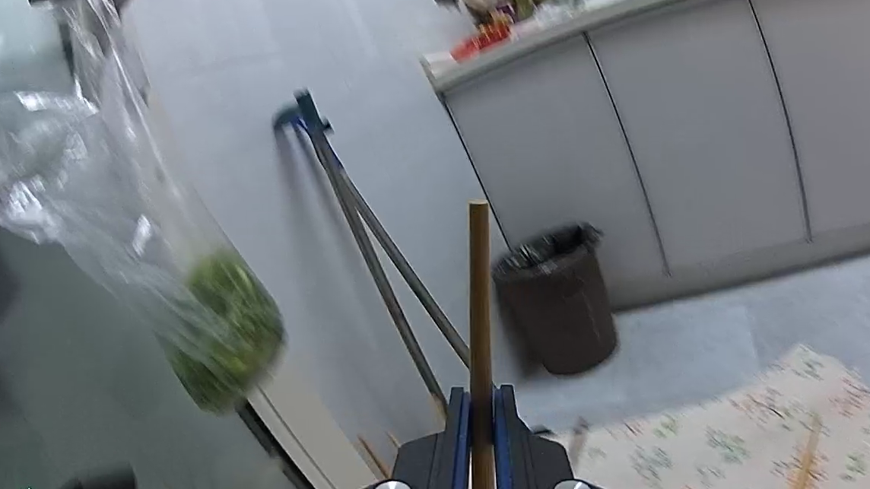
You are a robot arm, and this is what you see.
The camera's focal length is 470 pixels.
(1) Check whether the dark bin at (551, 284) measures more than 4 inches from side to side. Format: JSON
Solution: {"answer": true}
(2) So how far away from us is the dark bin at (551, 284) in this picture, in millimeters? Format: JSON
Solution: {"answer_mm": 1004}
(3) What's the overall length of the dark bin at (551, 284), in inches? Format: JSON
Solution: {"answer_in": 14.1}
